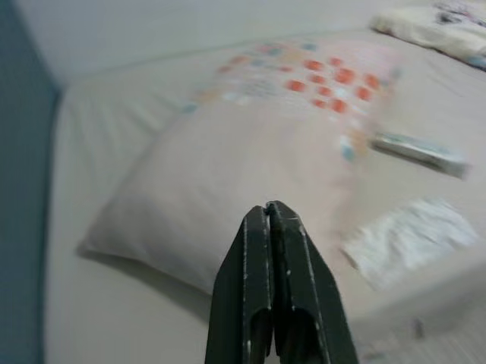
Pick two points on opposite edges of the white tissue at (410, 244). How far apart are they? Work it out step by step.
Physical size ~ 9.3 cm
Opposite edges: (393, 210), (421, 265)
Size in the image = sqrt((421 - 393)**2 + (265 - 210)**2) = 62 px
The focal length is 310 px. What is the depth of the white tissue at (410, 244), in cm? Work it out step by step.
Depth = focal length * physical size / size in the image = 310 * 9.3 / 62 = 46.5 cm
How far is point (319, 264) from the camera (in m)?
0.074
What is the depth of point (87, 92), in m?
0.860
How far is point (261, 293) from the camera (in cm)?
6.6
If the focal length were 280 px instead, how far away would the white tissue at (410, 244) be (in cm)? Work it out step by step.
Depth = focal length * physical size / size in the image = 280 * 9.3 / 62 = 42.0 cm
